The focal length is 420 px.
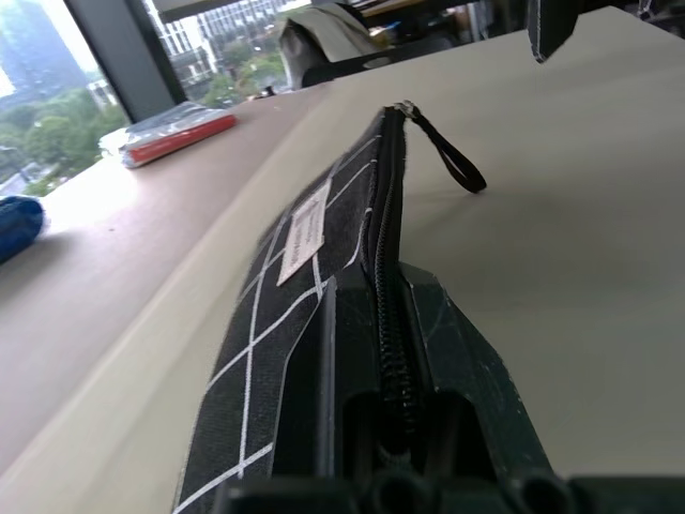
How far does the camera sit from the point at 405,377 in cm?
6.7

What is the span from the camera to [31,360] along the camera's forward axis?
0.798 ft

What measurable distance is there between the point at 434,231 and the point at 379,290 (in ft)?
0.47

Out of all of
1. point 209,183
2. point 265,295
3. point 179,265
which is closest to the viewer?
point 265,295

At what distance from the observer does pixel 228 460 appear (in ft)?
0.37

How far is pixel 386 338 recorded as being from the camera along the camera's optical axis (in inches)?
2.79

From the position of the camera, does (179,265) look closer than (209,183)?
Yes

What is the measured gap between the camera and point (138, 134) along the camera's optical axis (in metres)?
0.53

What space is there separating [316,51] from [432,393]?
971mm

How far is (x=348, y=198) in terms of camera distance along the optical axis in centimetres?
14.6

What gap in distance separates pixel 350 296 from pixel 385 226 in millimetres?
36

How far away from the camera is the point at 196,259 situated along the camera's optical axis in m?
0.28

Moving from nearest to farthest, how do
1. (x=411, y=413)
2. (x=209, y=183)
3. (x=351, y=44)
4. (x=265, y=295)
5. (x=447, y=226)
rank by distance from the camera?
(x=411, y=413), (x=265, y=295), (x=447, y=226), (x=209, y=183), (x=351, y=44)

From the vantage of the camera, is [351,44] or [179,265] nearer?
[179,265]

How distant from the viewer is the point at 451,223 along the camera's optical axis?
0.22 m

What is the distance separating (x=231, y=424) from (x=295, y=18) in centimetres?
94.0

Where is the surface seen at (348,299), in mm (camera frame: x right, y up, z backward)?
(1, -6, -75)

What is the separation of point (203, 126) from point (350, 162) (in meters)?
0.43

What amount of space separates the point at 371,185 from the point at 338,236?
0.02m

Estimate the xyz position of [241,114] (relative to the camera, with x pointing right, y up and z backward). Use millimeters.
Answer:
(-138, 210, -592)

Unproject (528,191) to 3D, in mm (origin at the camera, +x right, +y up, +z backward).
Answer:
(97, 38, -221)

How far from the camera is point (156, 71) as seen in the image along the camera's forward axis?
0.87 meters

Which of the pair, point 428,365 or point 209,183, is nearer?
point 428,365
